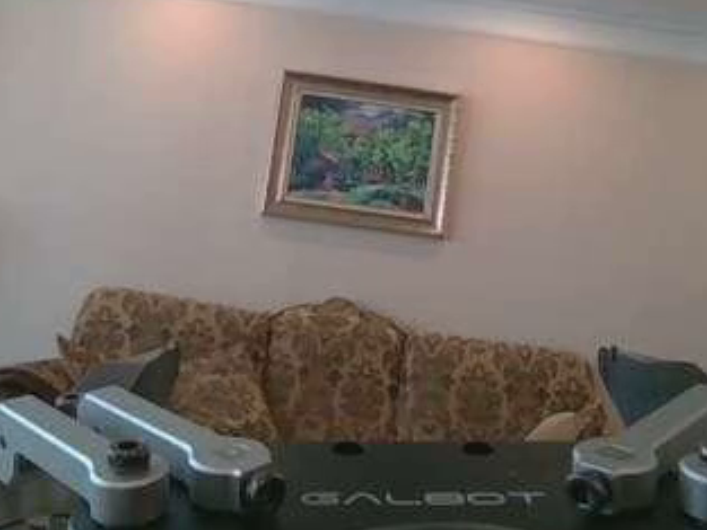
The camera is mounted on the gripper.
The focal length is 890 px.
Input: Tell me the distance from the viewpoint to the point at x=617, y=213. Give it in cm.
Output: 388.9 centimeters
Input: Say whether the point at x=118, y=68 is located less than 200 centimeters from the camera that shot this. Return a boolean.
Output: False
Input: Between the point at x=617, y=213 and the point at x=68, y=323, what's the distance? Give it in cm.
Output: 239.7 centimeters
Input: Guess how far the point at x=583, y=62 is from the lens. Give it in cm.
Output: 393.1 centimeters
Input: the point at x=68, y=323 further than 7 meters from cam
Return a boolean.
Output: False
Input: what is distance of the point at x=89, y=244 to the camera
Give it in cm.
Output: 376.4 centimeters
